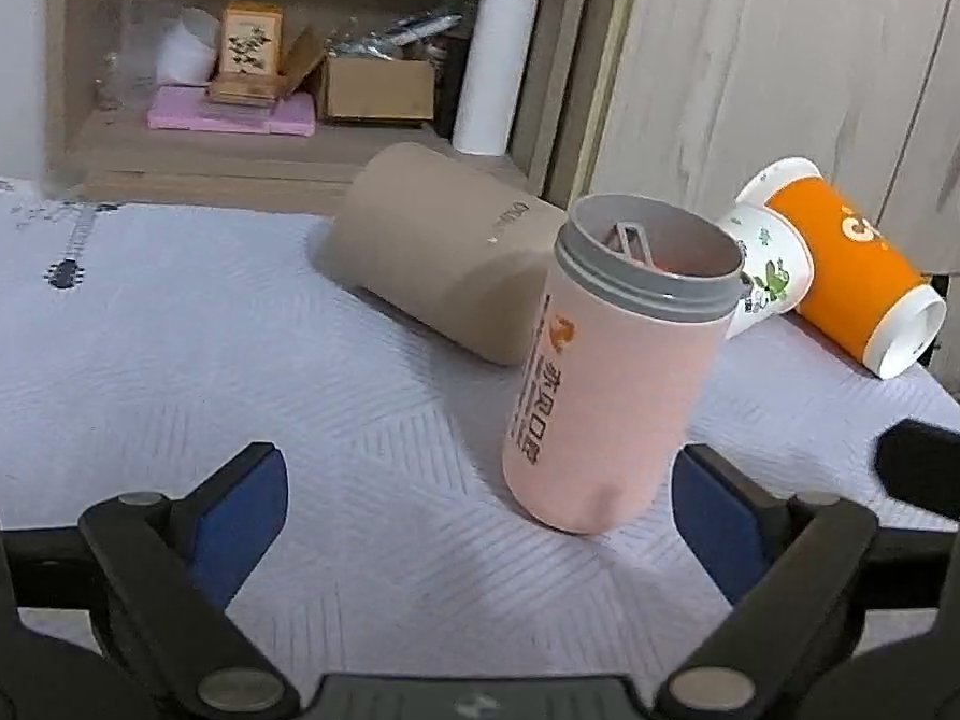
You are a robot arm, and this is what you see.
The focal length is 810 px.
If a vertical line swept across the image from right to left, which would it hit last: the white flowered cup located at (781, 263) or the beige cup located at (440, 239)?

the beige cup

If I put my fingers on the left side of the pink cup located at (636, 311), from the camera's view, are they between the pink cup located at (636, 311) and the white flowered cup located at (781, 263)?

no

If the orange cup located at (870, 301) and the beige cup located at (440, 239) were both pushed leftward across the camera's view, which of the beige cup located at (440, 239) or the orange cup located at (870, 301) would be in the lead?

the beige cup

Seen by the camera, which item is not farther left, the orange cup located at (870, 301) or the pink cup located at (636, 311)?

the orange cup

